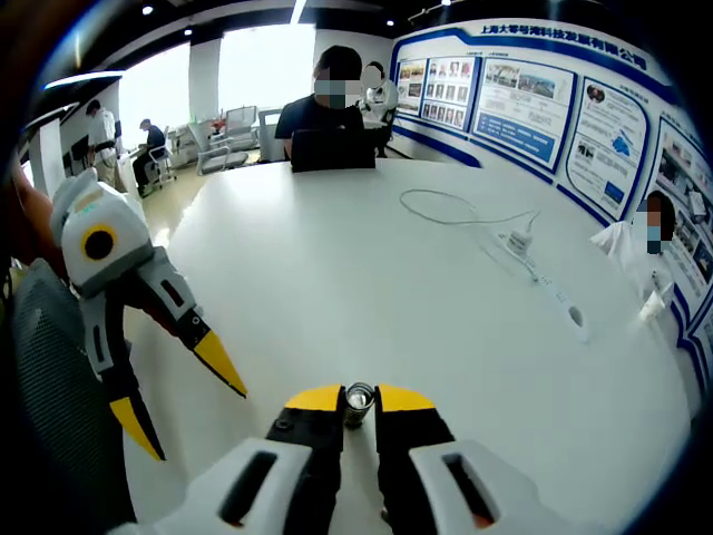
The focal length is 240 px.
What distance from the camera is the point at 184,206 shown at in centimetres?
199.1

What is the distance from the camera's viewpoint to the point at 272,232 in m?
0.328

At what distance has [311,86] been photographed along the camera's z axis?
3.094m

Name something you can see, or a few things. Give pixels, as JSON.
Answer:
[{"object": "spring", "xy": [359, 398]}]

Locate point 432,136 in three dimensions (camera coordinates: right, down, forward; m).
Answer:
(1.042, -2.005, 2.862)

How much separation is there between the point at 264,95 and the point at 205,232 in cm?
427.7

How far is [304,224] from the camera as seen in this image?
35.0 centimetres

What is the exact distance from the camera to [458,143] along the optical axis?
2.442 metres

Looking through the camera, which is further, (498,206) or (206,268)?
(498,206)

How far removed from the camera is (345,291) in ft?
0.836

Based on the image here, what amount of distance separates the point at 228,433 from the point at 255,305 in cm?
13.2

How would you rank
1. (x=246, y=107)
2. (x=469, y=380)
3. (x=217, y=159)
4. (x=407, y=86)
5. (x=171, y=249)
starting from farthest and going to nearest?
(x=407, y=86)
(x=246, y=107)
(x=217, y=159)
(x=171, y=249)
(x=469, y=380)

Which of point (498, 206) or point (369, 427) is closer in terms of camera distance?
point (369, 427)

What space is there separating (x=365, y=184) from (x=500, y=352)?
0.431 m

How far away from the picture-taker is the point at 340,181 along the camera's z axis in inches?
19.79

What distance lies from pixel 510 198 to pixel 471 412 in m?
0.674

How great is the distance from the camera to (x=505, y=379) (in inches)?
7.21

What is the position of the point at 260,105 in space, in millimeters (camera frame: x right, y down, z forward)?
(-1763, -2975, 3042)
